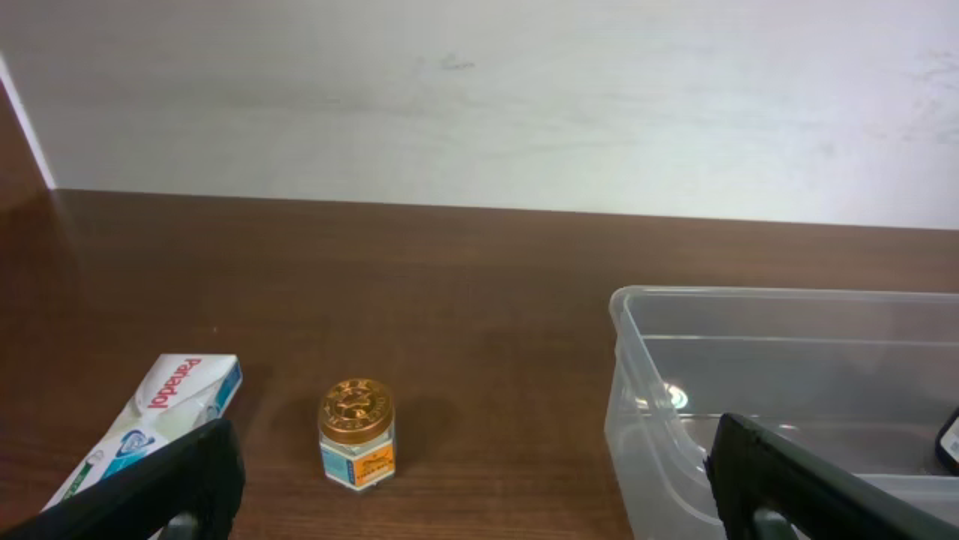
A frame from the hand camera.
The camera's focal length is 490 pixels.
Of two statements, 'the box near (182, 398) is left of the centre' and 'the box near (182, 398) is right of the centre', which is false, the first or the second? Answer: the second
A stop to keep the gold lid from being dragged toward the gripper should go on which side of the gold lid, left or right, in the camera's view? Answer: right
Which way, left or right, should a helper shove the gold lid, as seen by the camera, so the gap between it and the gripper grows? Answer: left
